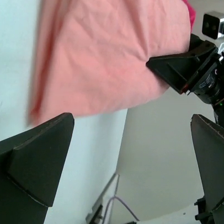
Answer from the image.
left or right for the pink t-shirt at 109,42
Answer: Left.
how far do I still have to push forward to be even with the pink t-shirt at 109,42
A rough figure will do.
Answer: 5 inches.
